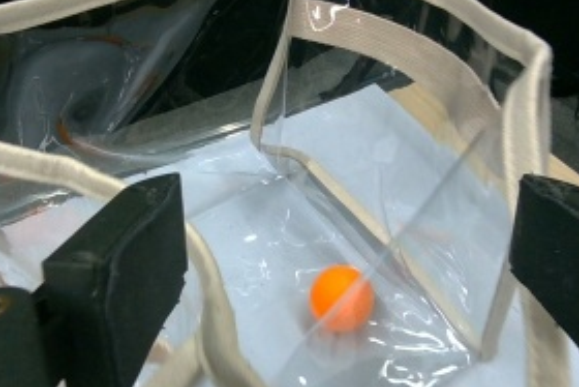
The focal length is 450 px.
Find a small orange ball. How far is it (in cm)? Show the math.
Location: (340, 290)
Edge pixels: (318, 276), (364, 322)
Apparent span = √((364 − 318)² + (322 − 276)²) = 65 px
Actual span ≈ 3.9 cm
Depth = focal length × actual span / apparent span = 450 × 3.9 / 65 = 27.0 cm
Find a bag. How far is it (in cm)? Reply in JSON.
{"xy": [267, 65], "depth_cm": 31.3}
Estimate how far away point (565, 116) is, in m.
1.384
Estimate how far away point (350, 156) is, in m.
0.399
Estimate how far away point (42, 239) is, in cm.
34.2
